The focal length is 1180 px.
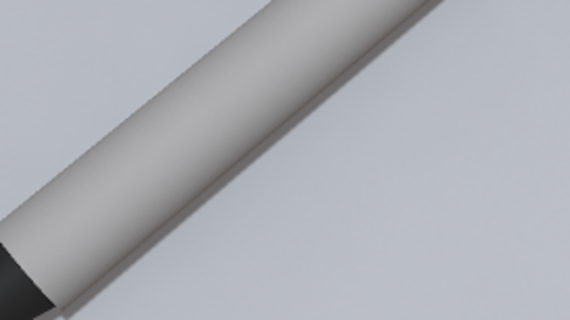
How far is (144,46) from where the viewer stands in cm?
19.1

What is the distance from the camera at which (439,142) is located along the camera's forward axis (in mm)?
178

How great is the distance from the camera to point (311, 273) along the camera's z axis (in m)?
0.173

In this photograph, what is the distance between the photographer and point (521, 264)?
0.169 meters

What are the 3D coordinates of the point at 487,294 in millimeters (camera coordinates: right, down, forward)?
(29, 19, 168)

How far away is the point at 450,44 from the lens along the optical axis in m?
0.184

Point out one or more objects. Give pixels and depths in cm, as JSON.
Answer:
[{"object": "marker", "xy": [229, 102], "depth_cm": 16.9}]

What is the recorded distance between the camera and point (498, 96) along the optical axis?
18.0 centimetres

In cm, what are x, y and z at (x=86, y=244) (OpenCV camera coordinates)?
(-2.7, 1.2, 16.5)

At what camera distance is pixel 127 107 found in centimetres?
18.8

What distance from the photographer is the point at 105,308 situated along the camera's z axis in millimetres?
175
